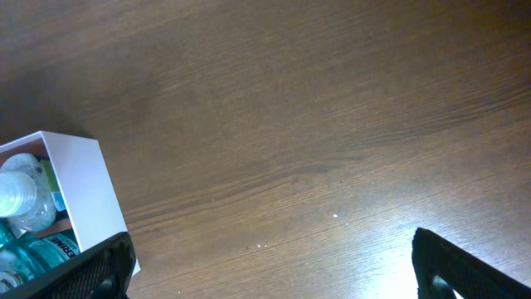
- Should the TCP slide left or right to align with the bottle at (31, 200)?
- From what I can see, left.
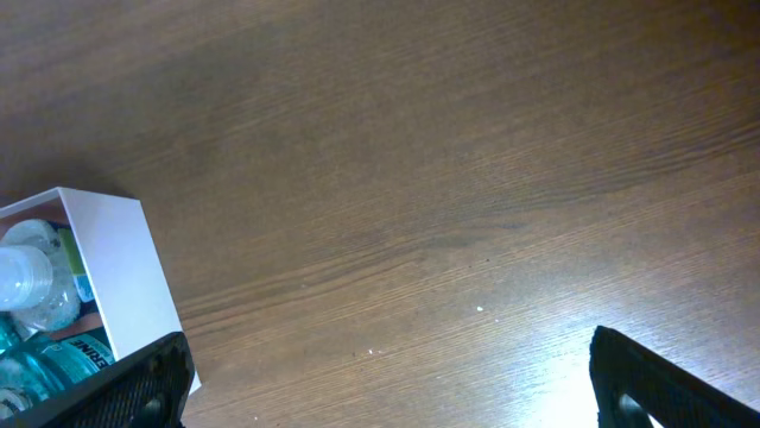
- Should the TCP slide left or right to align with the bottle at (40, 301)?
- From what I can see, left.
